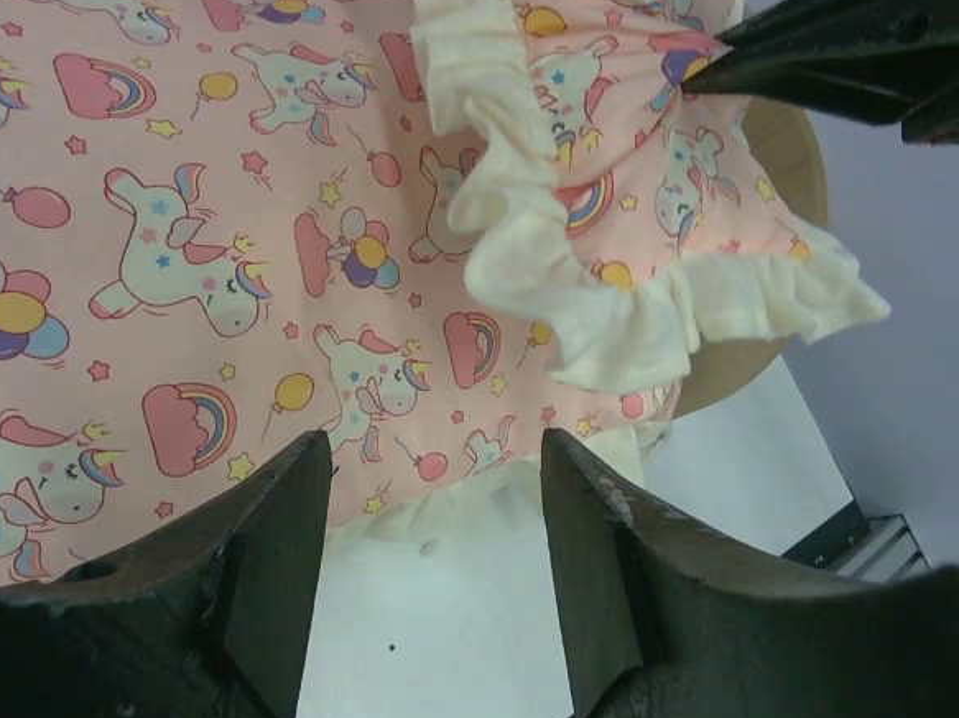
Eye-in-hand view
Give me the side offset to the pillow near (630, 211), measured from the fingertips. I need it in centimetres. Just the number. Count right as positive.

6.6

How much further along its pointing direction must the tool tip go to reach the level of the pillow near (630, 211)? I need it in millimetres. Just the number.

92

